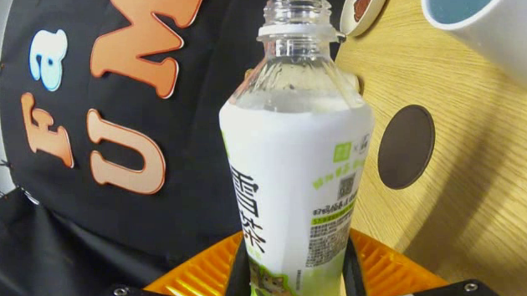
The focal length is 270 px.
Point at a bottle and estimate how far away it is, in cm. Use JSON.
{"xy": [296, 168], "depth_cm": 8.4}
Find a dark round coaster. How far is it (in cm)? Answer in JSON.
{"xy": [406, 146], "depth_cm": 29.7}
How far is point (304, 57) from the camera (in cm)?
9.5
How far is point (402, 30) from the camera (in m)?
0.36
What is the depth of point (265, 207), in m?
0.09
